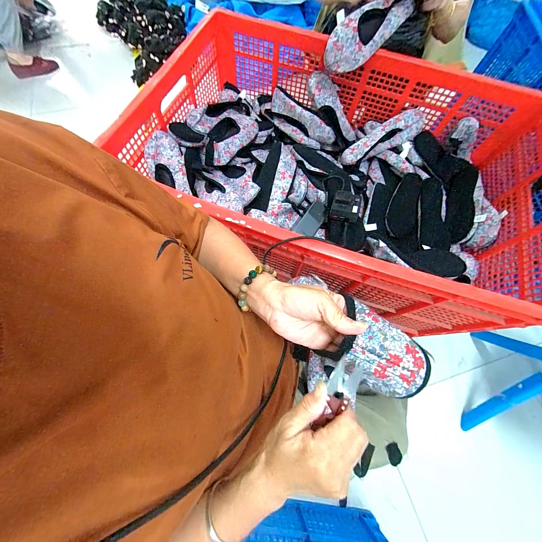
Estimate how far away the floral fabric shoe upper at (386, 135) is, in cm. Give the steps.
Opposite edges: (340, 157), (424, 118)
True size parallel to the image plane: about 31.1 cm
Apparent size = sqrt((424 - 340)^2 + (157 - 118)^2) = 93 px
Focal length: about 230 px
Depth = focal length * true size / apparent size = 230 * 31.1 / 93 = 76.9 cm
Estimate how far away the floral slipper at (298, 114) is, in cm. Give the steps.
Opposite edges: (270, 102), (331, 146)
True size parallel to the image plane: about 25.9 cm
Apparent size = sqrt((331 - 270)^2 + (146 - 102)^2) = 75 px
Depth = focal length * true size / apparent size = 230 * 25.9 / 75 = 79.4 cm
